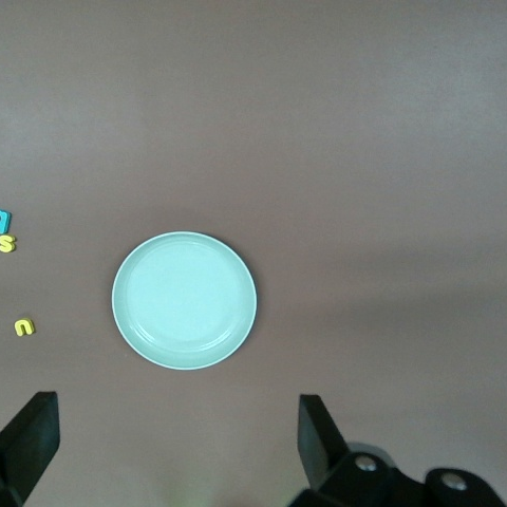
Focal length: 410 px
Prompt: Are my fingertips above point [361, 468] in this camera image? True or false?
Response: true

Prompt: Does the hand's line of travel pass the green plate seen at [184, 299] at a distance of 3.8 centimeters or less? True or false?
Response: false

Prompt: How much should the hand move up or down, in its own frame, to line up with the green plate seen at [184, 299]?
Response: 5.1 centimeters down

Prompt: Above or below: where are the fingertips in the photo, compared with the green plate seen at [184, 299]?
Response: below

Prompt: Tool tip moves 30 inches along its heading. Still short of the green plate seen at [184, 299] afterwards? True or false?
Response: false

